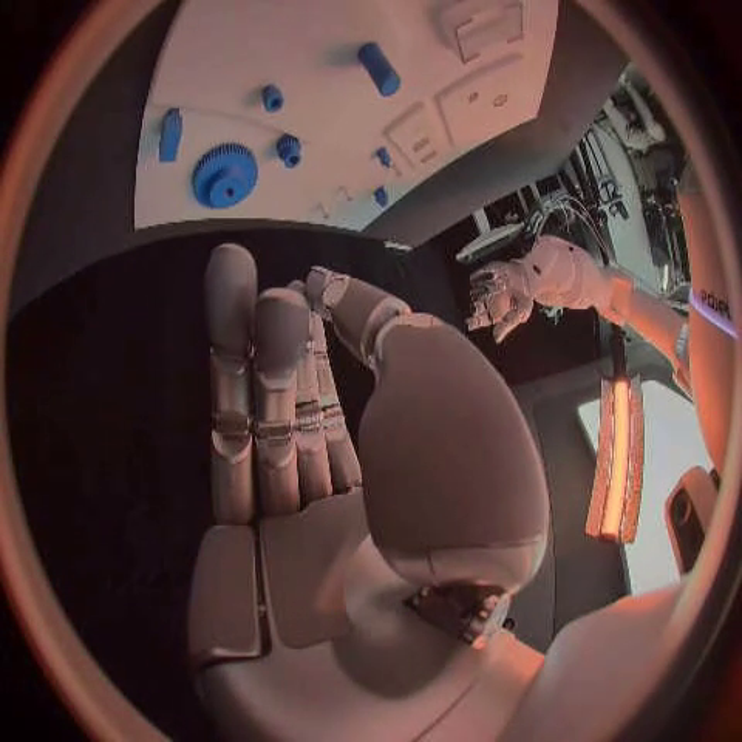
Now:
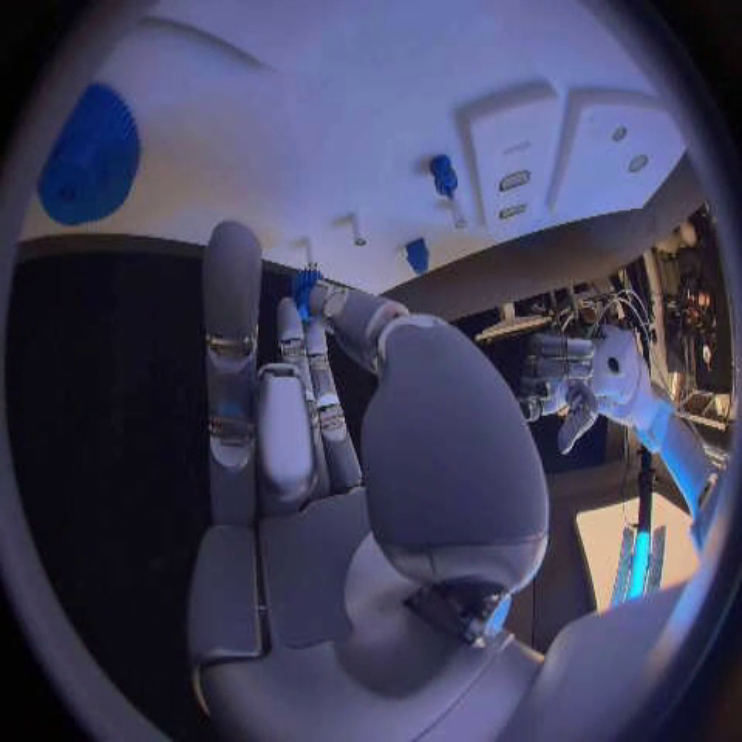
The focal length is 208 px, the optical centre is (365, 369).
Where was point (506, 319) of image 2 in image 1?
[482, 232]
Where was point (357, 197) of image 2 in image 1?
[344, 178]
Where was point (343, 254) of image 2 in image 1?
[339, 208]
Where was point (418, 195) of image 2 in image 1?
[373, 168]
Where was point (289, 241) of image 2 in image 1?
[311, 208]
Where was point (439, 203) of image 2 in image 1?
[385, 169]
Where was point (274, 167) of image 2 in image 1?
[309, 176]
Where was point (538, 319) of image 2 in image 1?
[513, 227]
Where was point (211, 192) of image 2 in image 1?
[279, 191]
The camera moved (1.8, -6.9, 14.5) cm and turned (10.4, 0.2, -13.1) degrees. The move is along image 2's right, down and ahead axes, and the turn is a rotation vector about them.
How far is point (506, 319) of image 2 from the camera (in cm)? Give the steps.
In image 1: (482, 232)
Lens distortion: too large to triangulate
Estimated depth ≈ 121.8 cm
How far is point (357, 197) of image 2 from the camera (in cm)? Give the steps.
In image 1: (344, 178)
Lens distortion: too large to triangulate
Estimated depth ≈ 11.5 cm
